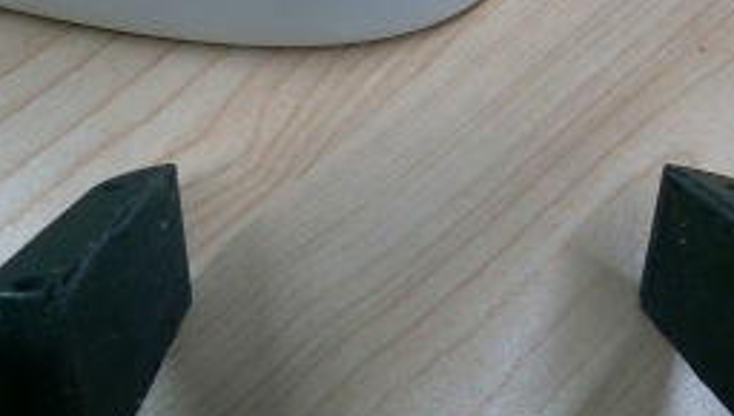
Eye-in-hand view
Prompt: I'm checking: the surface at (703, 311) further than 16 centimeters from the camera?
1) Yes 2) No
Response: 2)

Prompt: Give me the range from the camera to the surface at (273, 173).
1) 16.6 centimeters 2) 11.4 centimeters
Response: 2)

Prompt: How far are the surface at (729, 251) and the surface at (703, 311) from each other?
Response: 1.0 centimeters.

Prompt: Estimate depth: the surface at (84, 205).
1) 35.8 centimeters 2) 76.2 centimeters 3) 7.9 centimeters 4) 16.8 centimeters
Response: 3)

